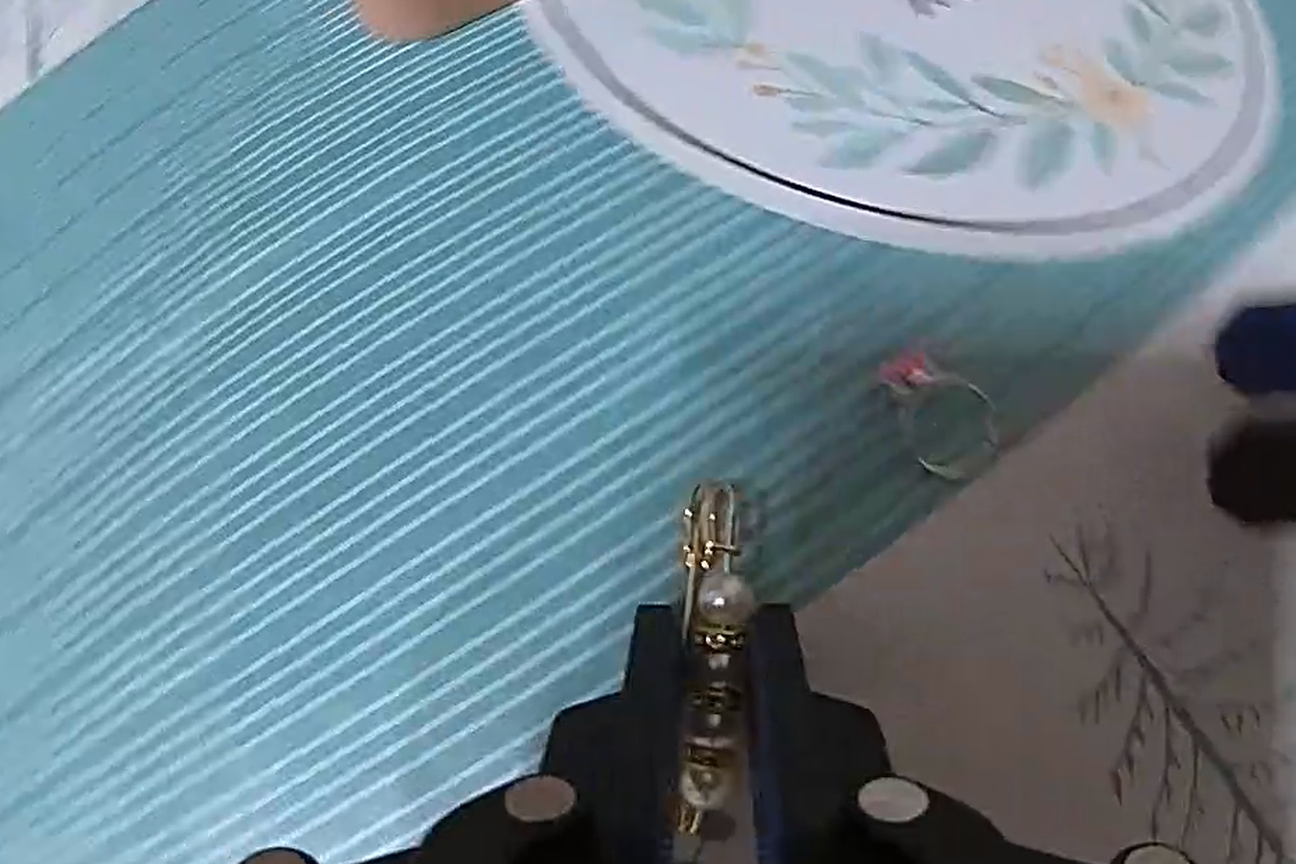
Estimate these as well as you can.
Facing the same way as the lens, would the pink stone be off to your right or left?
=> right
Is a right pan the correct fix for the pink stone being off-centre?
=> yes
